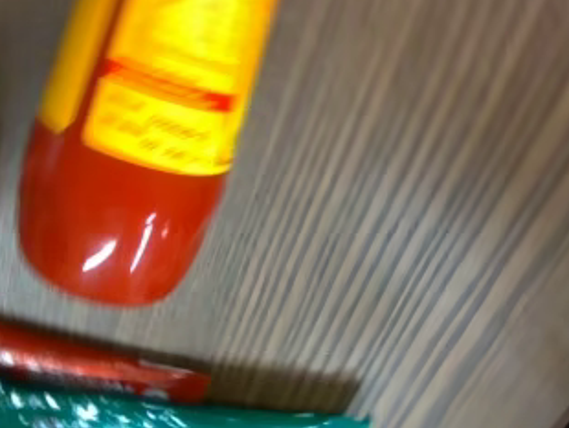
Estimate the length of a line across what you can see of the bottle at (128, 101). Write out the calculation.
Real size ≈ 5.1 cm
Endpoints: (52, 78), (237, 134)
Size in pixels = √((237 − 52)² + (134 − 78)²) = 193 px
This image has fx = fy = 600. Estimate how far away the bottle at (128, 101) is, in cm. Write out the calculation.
Depth = focal length × real size ÷ size in pixels = 600 × 5.1 ÷ 193 = 15.9 cm
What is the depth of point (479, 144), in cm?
23.9
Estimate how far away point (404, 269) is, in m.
0.269
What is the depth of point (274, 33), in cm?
20.2
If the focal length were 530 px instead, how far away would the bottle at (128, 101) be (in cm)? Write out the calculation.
Depth = focal length × real size ÷ size in pixels = 530 × 5.1 ÷ 193 = 14.0 cm
